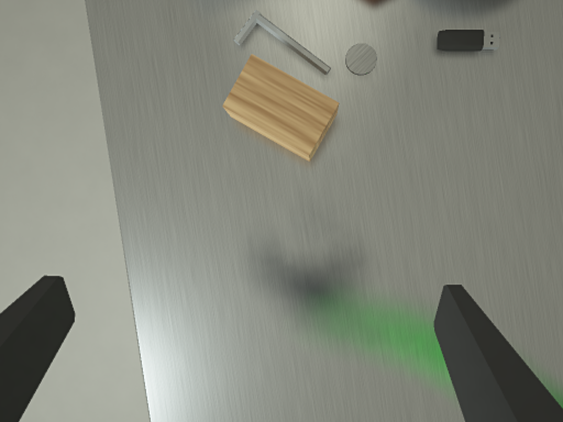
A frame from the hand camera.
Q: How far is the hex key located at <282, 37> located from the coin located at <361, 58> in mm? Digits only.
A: 64
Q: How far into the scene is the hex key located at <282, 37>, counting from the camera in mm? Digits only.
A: 342
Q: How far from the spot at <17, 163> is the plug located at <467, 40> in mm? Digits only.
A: 1053
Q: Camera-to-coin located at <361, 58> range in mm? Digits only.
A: 341
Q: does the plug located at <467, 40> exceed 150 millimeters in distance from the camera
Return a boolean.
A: True
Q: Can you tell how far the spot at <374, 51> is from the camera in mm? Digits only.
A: 340
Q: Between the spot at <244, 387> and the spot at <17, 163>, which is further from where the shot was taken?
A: spot at <17, 163>
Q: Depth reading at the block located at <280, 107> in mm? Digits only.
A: 314
